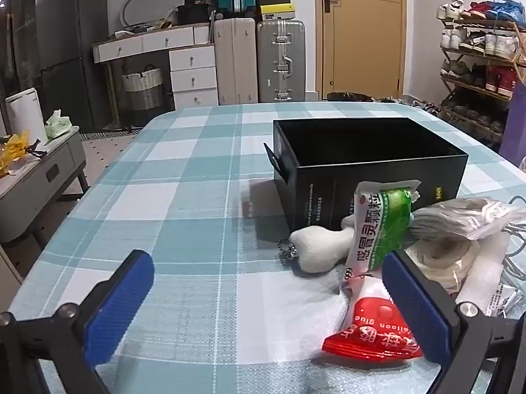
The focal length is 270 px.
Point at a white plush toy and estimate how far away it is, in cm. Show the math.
Location: (321, 246)
Endpoints: (321, 226), (333, 267)
Size in the image = √((333 − 321)² + (267 − 226)²) = 43 px
Actual size ≈ 3.3 cm
Depth = focal length × actual size ÷ size in the image = 270 × 3.3 ÷ 43 = 20.7 cm
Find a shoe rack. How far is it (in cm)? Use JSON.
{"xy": [483, 64], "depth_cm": 124.1}
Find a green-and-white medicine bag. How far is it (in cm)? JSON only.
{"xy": [379, 228], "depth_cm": 17.0}
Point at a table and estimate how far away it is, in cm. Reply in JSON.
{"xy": [191, 188], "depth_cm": 31.5}
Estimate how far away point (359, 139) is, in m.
0.316
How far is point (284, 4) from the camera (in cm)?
174.6
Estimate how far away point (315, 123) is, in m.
0.301
